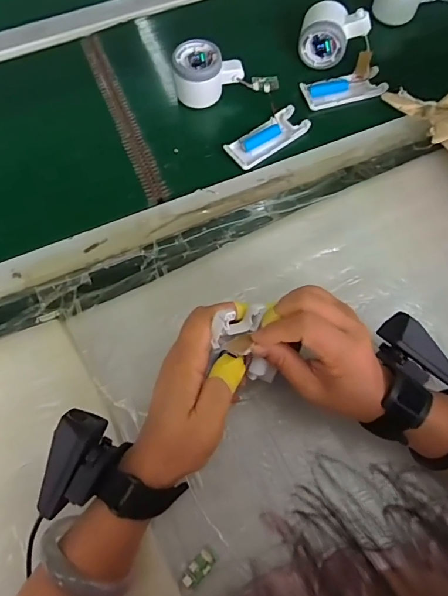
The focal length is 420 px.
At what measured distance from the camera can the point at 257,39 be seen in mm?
576

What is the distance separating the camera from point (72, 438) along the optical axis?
279mm

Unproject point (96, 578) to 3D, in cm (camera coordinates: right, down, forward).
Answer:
(-8.6, 18.9, 27.8)

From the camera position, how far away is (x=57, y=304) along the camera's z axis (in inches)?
16.71

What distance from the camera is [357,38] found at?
51.9 cm

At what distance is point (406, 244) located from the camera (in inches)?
17.28

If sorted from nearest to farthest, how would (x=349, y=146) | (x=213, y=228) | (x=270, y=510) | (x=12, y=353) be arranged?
(x=270, y=510) < (x=12, y=353) < (x=213, y=228) < (x=349, y=146)

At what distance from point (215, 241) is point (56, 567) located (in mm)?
315

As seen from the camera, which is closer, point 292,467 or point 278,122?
point 292,467

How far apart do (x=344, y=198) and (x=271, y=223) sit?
3.38 inches

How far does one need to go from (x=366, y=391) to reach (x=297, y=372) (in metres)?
0.05

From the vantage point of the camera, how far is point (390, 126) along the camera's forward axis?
20.03 inches

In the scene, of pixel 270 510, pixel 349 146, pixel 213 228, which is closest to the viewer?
pixel 270 510

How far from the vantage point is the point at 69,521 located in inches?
12.12

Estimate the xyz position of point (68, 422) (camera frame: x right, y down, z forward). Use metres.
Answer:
(-0.107, 0.086, 0.285)

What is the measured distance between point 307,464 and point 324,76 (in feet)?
1.56

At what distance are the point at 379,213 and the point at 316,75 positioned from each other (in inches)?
9.09

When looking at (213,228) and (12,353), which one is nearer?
(12,353)

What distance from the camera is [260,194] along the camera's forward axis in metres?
0.47

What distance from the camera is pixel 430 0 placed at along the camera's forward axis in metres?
0.56

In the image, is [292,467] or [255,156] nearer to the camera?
[292,467]

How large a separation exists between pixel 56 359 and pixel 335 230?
31.1 centimetres

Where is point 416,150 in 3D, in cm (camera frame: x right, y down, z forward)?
(22.6, -17.3, 48.7)
